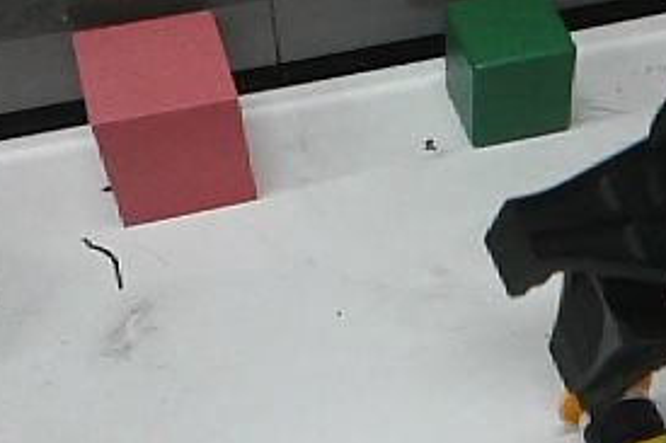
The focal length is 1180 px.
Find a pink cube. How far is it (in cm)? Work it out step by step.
Position in the image: (156, 76)
Edge pixels: (145, 21), (186, 215)
Apparent span = √((186 - 145)² + (215 - 21)²) = 198 px
Real span ≈ 8.2 cm
Depth = focal length · real span / apparent span = 1180 · 8.2 / 198 = 48.9 cm
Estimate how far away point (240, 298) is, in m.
0.490
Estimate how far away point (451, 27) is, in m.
0.533
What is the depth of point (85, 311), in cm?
48.4
